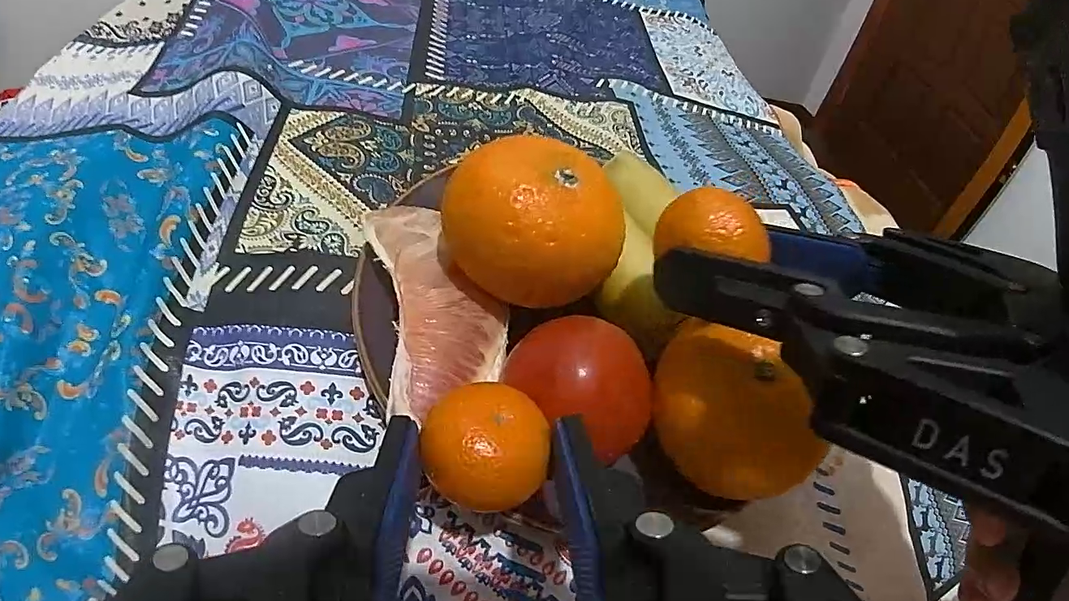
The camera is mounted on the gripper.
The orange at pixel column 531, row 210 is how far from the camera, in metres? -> 0.148 metres
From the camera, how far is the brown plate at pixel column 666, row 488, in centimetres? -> 15.7 centimetres
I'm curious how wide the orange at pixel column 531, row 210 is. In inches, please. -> 2.3 inches
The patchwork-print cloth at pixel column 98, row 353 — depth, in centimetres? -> 15.0 centimetres
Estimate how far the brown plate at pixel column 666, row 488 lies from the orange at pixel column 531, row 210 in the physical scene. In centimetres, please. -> 10.5 centimetres
